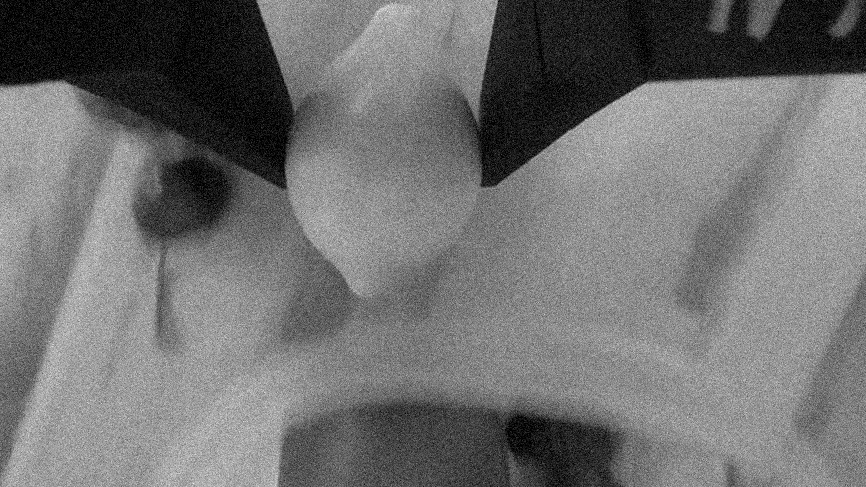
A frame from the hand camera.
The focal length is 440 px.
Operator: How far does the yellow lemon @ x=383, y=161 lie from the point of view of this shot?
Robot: roughly 8.0 centimetres
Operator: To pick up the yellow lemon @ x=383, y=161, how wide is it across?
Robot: roughly 4.0 centimetres
